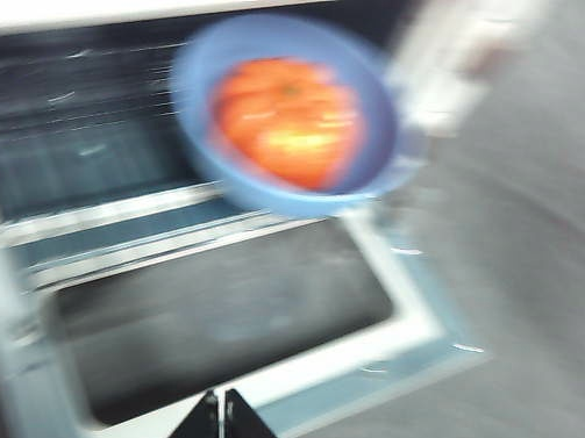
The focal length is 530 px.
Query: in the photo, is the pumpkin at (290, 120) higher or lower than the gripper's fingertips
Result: Higher.
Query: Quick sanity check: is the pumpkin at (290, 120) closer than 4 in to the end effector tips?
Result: No.
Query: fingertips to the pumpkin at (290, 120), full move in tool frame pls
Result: 1.5 in right, 2.0 in up, 8.4 in forward.
